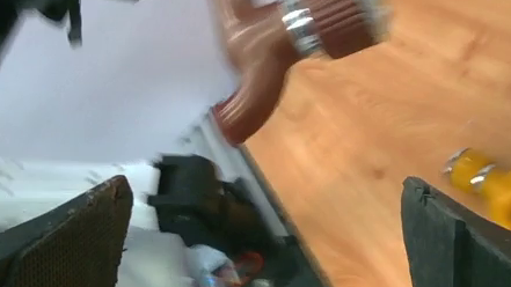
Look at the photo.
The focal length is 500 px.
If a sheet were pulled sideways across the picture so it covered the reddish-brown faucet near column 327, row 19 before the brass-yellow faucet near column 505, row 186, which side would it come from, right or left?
left
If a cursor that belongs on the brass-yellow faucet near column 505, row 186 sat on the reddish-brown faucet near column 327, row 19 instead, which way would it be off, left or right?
left
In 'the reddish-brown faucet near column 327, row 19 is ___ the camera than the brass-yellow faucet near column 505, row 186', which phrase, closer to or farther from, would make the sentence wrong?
farther from
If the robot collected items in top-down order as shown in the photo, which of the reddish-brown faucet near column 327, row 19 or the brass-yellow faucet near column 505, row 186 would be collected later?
the brass-yellow faucet
